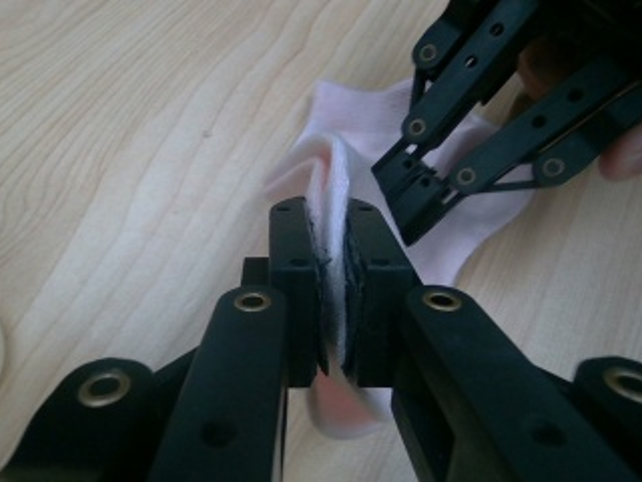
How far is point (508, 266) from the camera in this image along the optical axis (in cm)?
17.4

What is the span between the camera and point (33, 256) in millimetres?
153

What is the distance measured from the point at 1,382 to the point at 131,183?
3.31 inches

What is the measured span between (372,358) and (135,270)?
0.108 m

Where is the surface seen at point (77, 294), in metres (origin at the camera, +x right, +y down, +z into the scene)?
(-0.087, 0.019, 0.149)

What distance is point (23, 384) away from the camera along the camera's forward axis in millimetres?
133

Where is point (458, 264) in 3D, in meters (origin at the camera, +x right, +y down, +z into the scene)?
(0.052, 0.009, 0.170)

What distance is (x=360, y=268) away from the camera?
81 mm

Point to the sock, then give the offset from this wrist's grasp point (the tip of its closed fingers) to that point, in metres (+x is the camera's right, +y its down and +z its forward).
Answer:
[336,181], offset (0.002, -0.021, -0.009)

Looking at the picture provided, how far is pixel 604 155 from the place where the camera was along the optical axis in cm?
12.9

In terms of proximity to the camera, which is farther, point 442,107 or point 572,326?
point 572,326

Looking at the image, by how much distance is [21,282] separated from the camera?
0.148 meters

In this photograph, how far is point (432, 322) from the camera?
0.221 ft

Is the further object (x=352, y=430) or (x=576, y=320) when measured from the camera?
(x=576, y=320)

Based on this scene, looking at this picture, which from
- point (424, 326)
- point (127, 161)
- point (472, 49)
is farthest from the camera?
point (127, 161)

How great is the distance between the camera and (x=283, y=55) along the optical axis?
21.4 centimetres

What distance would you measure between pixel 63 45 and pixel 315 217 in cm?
18.4

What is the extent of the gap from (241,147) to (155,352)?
0.301ft
